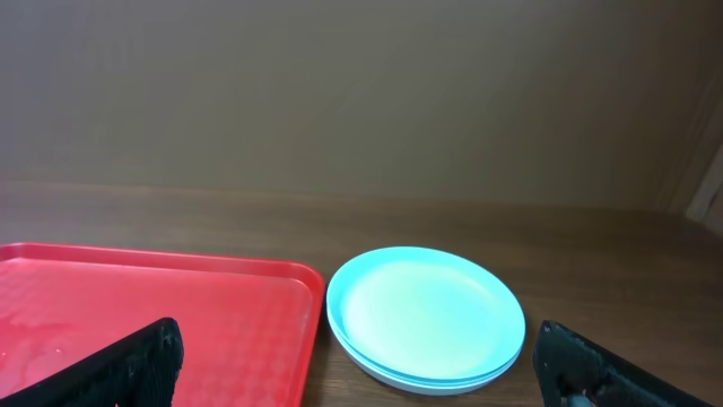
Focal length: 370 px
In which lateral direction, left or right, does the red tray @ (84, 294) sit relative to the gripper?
Left.
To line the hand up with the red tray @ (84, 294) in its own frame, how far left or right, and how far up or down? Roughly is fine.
29 cm left / 17 cm down.
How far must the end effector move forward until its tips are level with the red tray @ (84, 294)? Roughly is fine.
Approx. 23 cm.
